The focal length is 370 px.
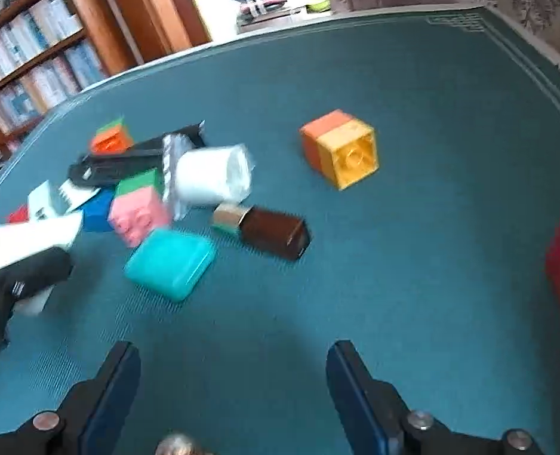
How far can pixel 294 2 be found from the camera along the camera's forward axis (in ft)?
9.545

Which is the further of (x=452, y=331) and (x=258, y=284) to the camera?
(x=258, y=284)

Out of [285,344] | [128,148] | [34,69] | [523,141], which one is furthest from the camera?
[34,69]

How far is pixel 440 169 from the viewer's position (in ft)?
0.734

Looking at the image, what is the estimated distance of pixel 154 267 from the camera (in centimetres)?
20.3

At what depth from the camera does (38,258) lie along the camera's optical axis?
0.140 metres

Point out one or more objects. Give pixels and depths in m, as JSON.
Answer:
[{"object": "orange-yellow block", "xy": [344, 150], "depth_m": 0.216}]

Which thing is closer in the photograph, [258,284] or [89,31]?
[258,284]

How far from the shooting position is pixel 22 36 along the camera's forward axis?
108.8 centimetres

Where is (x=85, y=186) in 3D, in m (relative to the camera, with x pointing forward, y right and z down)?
(0.254, -0.148, -0.034)

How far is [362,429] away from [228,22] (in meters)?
3.367

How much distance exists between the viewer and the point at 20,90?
4.092 ft

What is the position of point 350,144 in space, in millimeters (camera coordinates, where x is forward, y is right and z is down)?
(215, 43, -50)

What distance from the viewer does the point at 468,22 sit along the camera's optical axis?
0.390 m

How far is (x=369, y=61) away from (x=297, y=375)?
0.328m

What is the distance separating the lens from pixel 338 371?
0.101 meters

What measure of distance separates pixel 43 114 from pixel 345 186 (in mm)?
1615

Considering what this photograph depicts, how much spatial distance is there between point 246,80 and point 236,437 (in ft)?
1.185
